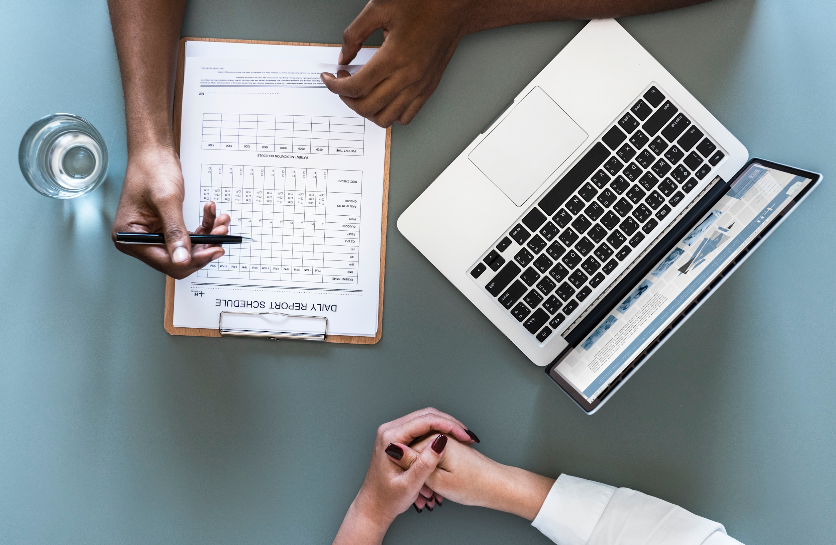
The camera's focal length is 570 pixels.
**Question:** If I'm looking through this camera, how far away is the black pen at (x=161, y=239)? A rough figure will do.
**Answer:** 520 mm.

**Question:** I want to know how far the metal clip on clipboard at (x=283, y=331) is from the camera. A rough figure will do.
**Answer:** 589 mm.

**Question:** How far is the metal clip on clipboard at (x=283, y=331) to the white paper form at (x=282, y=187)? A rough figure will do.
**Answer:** 149 mm.

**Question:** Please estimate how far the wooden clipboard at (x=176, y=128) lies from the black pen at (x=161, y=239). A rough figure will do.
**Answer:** 138 mm.

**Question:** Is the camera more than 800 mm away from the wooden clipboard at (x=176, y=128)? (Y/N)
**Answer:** N.

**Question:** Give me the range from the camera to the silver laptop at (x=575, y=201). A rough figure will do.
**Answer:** 565 mm.

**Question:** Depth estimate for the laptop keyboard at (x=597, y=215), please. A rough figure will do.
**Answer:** 563 mm.

